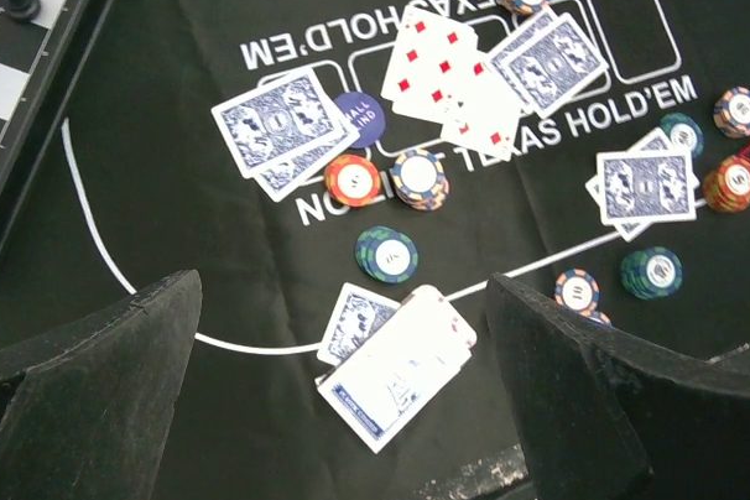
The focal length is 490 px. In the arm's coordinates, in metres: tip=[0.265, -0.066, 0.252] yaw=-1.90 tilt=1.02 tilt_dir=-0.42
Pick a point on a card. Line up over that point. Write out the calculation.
Card: pixel (645, 185)
Going straight down, the gripper lands at: (297, 289)
Error right in the image ≈ 0.306 m
Error up in the image ≈ 0.095 m
Image right, in the arm's axes = (cos(yaw), sin(yaw)) = (cos(-1.90), sin(-1.90)) = (-0.323, -0.946)
Image up, in the arm's axes = (-sin(yaw), cos(yaw)) = (0.946, -0.323)
Move = error right * image right + error up * image up = 0.306 * (-0.323, -0.946) + 0.095 * (0.946, -0.323) = (-0.009, -0.320) m
Target = tip + move = (0.265, -0.066) + (-0.009, -0.320) = (0.256, -0.386) m
Length of the move = sqrt((-0.009)^2 + (-0.320)^2) = 0.320 m
Lined up to begin with (within 0.02 m)? 0.320 >= 0.02, so no
